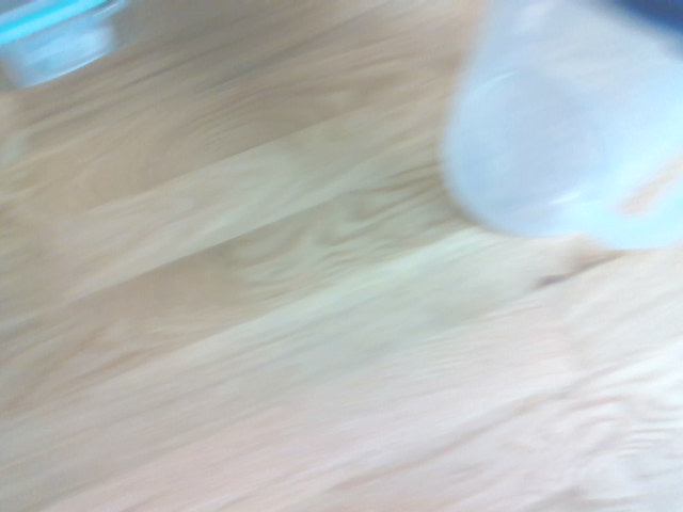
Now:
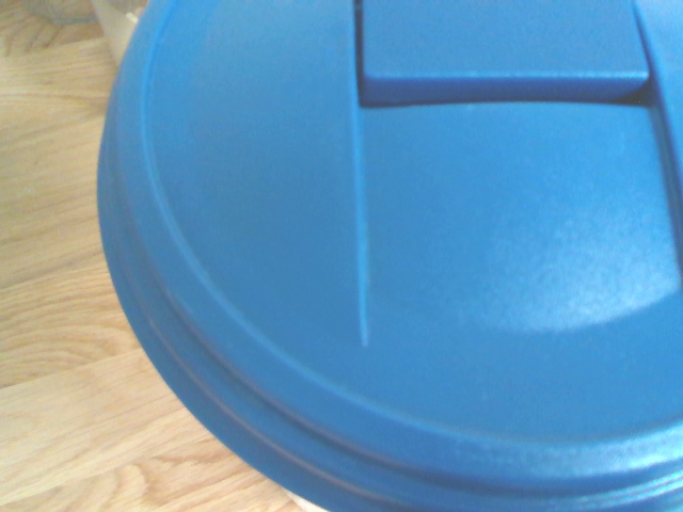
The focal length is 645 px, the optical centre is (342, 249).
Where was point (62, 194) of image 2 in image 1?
[232, 14]
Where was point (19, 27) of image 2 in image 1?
out of view
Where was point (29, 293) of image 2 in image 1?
[229, 89]
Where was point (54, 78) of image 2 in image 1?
out of view
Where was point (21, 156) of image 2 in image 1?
out of view
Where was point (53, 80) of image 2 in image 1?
out of view
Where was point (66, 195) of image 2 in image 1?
[235, 15]
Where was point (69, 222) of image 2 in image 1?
[244, 34]
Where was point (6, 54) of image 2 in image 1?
out of view
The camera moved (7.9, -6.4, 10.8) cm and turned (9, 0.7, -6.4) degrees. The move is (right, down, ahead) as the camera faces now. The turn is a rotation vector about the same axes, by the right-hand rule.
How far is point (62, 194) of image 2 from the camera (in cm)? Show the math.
Match in image 1: (232, 14)
Lens distortion: small
With the camera's turn undone = (232, 14) rotated by (-9, -0.7, 6.4) degrees = (249, 112)
Shift in x = 249 - 62 = 187 px
Pixels from centre = 249 - 342 = -93 px
Depth = (focal length · move right - pixels from centre · move ahead) / shift = (645 · 7.9 - (-93) · 10.8) / 187 = (5095.5 - (-1004.4)) / 187 = 6099.9 / 187 = 32.6 cm
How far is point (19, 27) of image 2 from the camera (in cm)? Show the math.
Match in image 1: out of view, so can't triangulate
Depth by eye ≈ 38.4 cm
